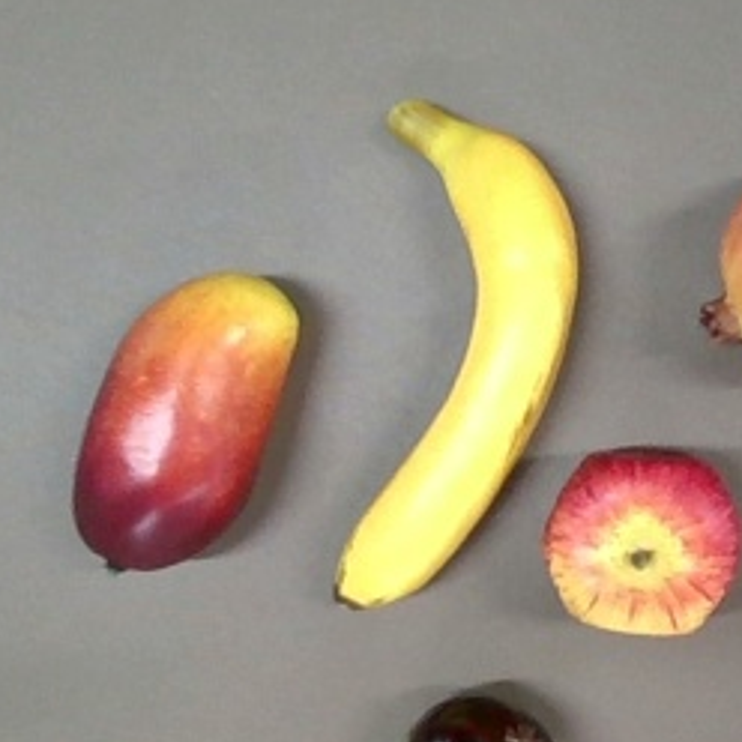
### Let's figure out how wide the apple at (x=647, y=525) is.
6.6 centimetres

